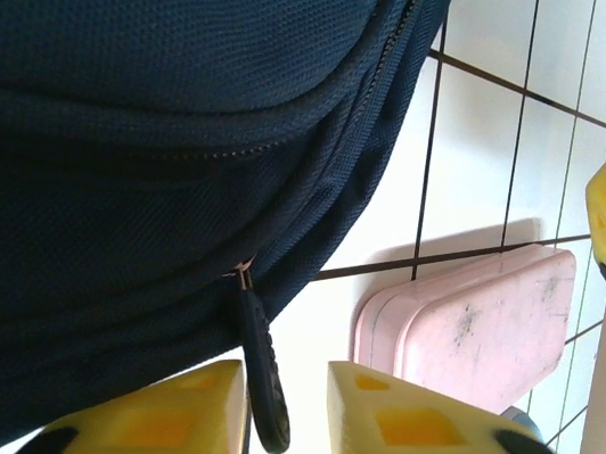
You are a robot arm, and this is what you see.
Q1. At what distance from the camera does the spot at pixel <309, 96> appear? A rough figure will do. Spell it out.
A1. Seventy-eight millimetres.

Q2. From this vantage point, how far off is the spot at pixel <98, 343>? A rough figure will do. Spell it out.
A2. Seventy-seven millimetres.

Q3. Which one is closer up, the spot at pixel <120, 327> or the spot at pixel <464, 204>?
A3. The spot at pixel <120, 327>.

Q4. is the spot at pixel <326, 419> closer than 400 millimetres to the camera
A4. Yes.

Q5. What's the z-distance of the spot at pixel <73, 337> from the camera? A rough figure will do. Spell it out.
A5. Seventy-four millimetres.

Q6. Less than 100 millimetres between the lens and the spot at pixel <478, 358>?
A6. No.

Q7. Estimate the distance that separates the spot at pixel <309, 96> and the spot at pixel <73, 337>. A rough figure will do. Spell it out.
A7. Fifty-eight millimetres.

